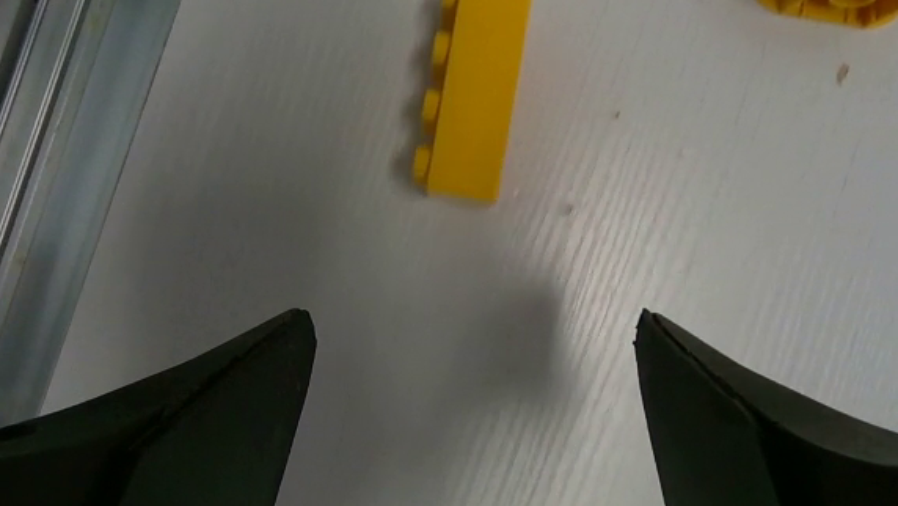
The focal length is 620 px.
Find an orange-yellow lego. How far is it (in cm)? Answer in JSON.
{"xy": [487, 0], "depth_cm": 16.5}
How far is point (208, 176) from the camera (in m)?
0.19
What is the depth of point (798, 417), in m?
0.09
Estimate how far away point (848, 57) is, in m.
0.21
